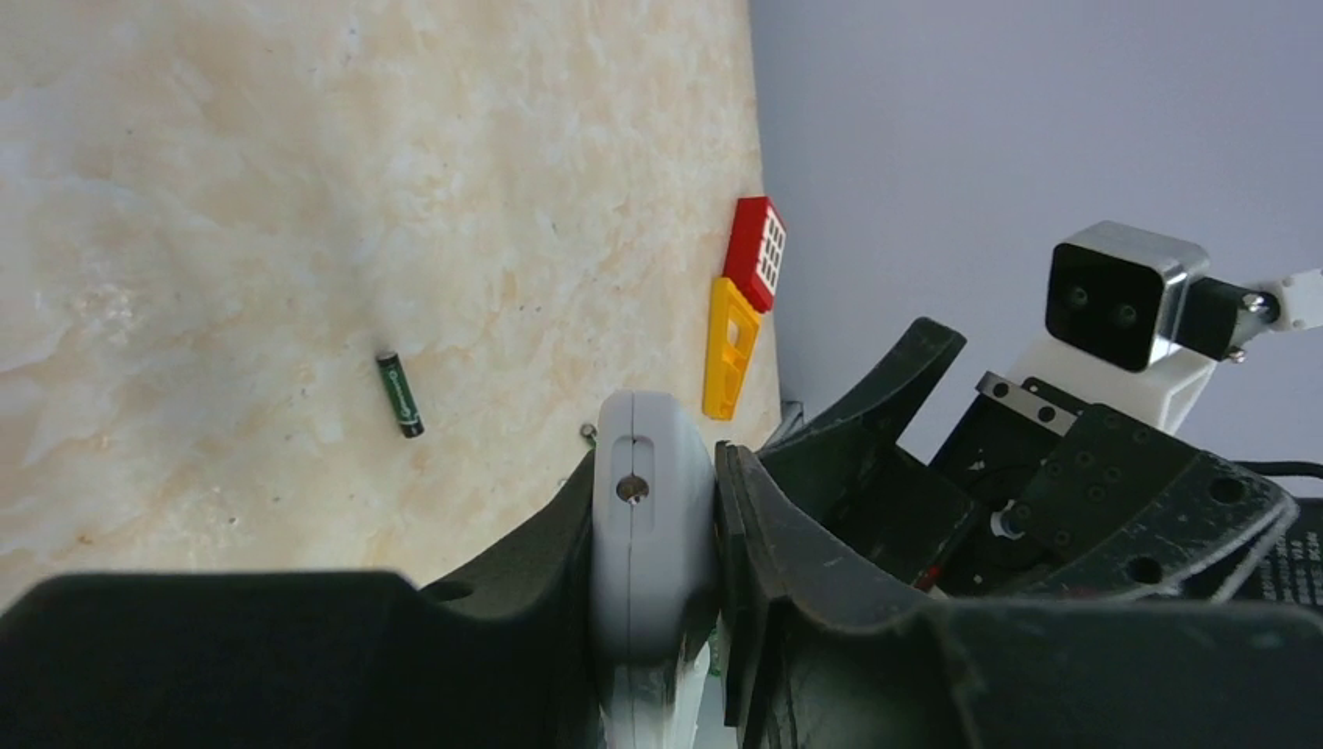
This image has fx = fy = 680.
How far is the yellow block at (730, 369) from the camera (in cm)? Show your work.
Real span ≈ 12.7 cm
Opposite edges: (726, 420), (737, 290)
Span in pixels = √((737 - 726)² + (420 - 290)²) = 130 px
Distance from the camera = focal length × real span / span in pixels = 680 × 12.7 / 130 = 66.4 cm
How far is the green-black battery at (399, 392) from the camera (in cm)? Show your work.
Real span ≈ 4.3 cm
Opposite edges: (385, 353), (415, 435)
Span in pixels = √((415 - 385)² + (435 - 353)²) = 87 px
Distance from the camera = focal length × real span / span in pixels = 680 × 4.3 / 87 = 33.6 cm
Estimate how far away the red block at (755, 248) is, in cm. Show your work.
Real span ≈ 10.3 cm
Opposite edges: (746, 298), (766, 197)
Span in pixels = √((766 - 746)² + (298 - 197)²) = 103 px
Distance from the camera = focal length × real span / span in pixels = 680 × 10.3 / 103 = 68.0 cm
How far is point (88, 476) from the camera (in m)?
0.22
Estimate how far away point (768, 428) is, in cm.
79.6
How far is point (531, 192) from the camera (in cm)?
40.8
